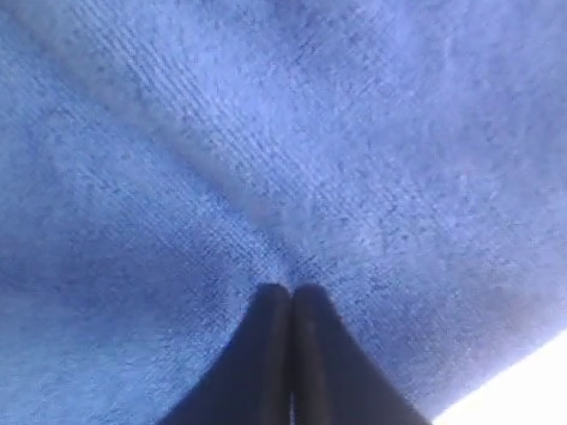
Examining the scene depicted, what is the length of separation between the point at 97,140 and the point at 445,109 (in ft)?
0.229

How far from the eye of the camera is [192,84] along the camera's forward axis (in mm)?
110

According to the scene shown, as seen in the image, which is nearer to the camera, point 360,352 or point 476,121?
point 360,352

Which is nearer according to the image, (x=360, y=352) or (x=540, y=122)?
(x=360, y=352)

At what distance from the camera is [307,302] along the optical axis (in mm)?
108

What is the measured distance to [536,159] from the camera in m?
0.124

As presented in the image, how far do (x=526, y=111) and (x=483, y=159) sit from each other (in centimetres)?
1.3

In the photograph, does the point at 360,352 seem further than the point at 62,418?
No

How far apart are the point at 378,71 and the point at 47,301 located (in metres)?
0.081

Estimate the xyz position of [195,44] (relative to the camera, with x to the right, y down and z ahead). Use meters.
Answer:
(-0.016, -0.031, 0.109)

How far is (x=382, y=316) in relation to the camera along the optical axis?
0.127 meters

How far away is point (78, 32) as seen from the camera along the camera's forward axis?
106 mm

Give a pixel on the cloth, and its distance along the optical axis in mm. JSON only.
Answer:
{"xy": [205, 92], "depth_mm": 110}

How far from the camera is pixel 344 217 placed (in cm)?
12.2

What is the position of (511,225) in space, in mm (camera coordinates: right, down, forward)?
(48, 3, 126)

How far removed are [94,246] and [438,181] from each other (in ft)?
0.235

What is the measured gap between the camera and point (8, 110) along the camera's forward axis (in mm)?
113

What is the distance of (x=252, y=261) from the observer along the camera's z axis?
0.404 ft
